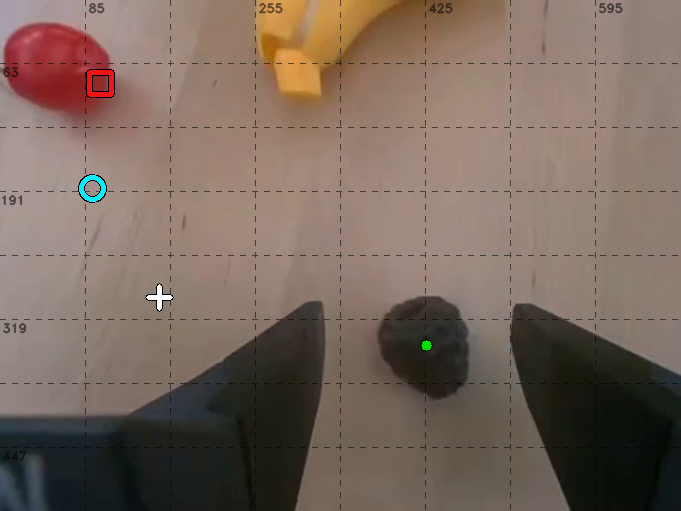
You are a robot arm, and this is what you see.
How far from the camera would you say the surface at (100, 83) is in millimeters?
about 136 mm
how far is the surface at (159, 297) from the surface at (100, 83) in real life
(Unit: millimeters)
about 64 mm
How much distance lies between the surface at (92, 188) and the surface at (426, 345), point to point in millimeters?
about 110 mm
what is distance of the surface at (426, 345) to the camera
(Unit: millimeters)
about 117 mm
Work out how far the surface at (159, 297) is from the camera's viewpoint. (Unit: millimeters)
about 137 mm
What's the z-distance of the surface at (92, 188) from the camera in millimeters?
about 144 mm
